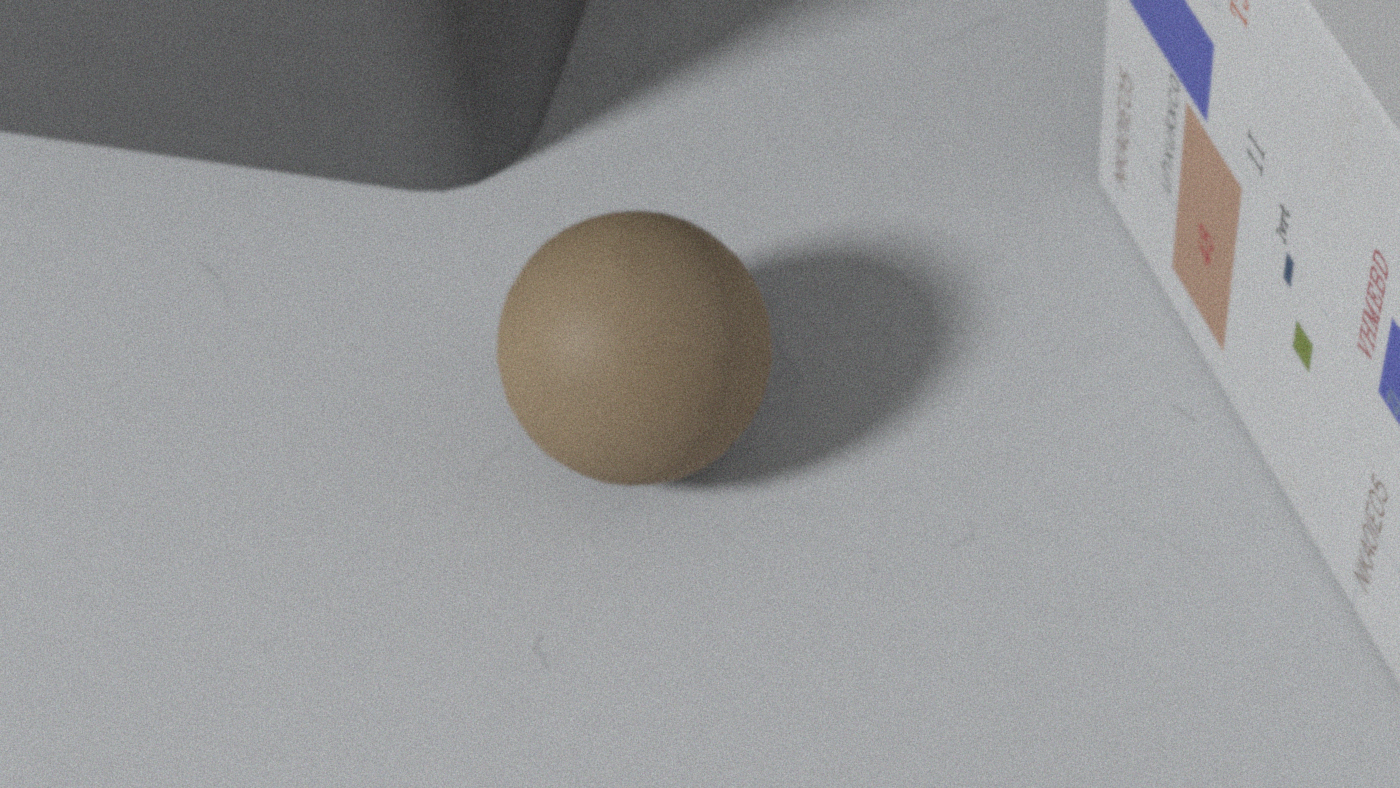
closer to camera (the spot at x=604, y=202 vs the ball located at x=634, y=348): The ball located at x=634, y=348.
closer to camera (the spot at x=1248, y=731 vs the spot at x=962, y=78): The spot at x=1248, y=731.
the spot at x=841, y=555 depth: 45.4cm.
